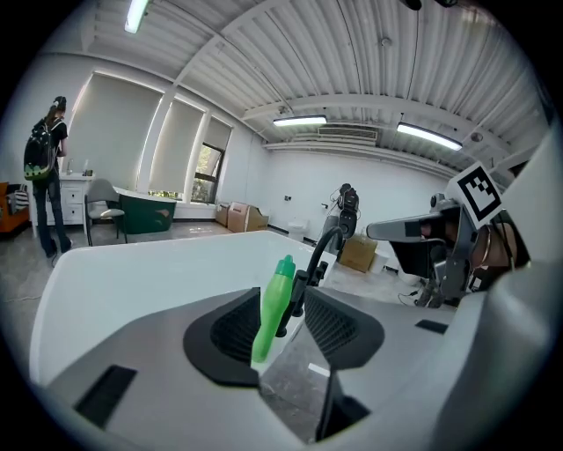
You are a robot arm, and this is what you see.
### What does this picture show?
A wide-angle wrist view shows a gripper above a white table in a bright room, with robotic equipment on the right, cardboard boxes in the background and a person wearing a backpack on the left.

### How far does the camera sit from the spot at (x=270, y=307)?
Estimated at 0.17 m.

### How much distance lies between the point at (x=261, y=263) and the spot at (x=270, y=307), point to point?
I get 1.13 m.

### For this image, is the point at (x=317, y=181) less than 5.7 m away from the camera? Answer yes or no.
Yes.

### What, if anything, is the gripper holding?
It is holding a slim green object with a darker green tip.

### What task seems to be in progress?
Picking up or moving a small object

